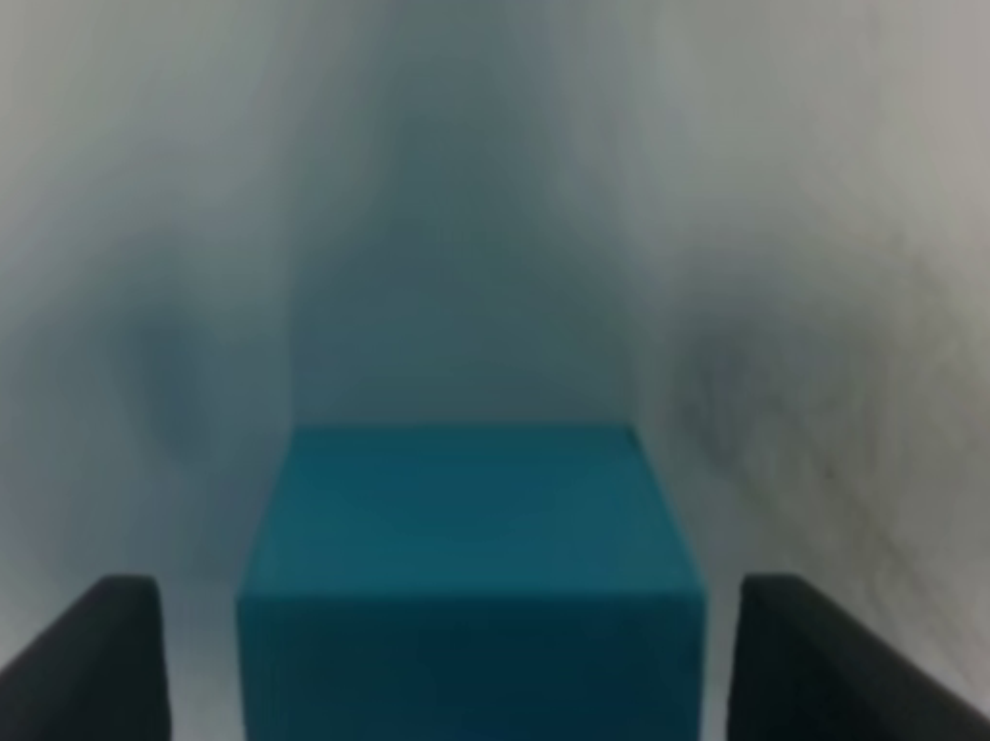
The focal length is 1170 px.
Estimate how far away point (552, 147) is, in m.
0.142
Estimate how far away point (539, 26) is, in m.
0.139
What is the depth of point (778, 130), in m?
0.140
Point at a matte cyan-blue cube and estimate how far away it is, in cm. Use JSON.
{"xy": [471, 604], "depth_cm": 10.9}
